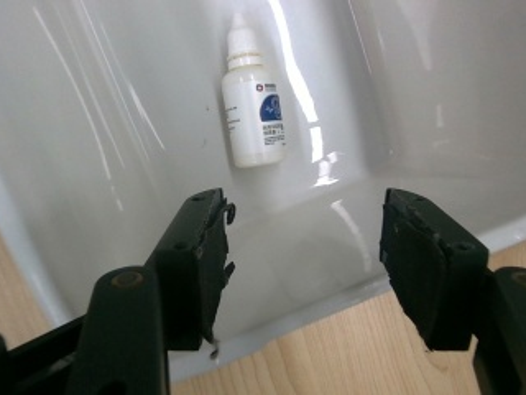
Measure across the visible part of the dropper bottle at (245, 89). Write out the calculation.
Real size ≈ 3.0 cm
Edges: (223, 93), (275, 86)
Size in pixels = sqrt((275 - 223)^2 + (93 - 86)^2) = 52 px
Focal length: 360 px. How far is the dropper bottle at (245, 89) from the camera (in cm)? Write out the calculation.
Distance from the camera = focal length * real size / size in pixels = 360 * 3.0 / 52 = 20.8 cm
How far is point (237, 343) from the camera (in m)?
0.106
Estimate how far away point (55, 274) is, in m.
0.098
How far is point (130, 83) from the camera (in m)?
0.207
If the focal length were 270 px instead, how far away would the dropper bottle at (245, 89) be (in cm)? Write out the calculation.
Distance from the camera = focal length * real size / size in pixels = 270 * 3.0 / 52 = 15.6 cm
